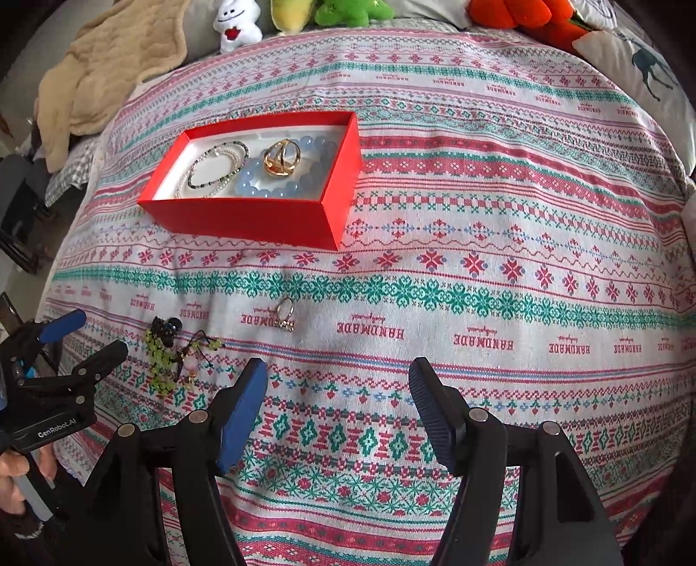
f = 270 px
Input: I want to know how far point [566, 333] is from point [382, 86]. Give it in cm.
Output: 31.1 centimetres.
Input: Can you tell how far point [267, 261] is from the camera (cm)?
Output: 18.6 centimetres.
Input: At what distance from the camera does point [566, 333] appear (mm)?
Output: 135 millimetres.
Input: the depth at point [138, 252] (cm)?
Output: 21.0 centimetres.
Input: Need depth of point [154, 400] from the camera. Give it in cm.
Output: 16.5 centimetres.
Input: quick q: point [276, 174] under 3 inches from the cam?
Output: No.
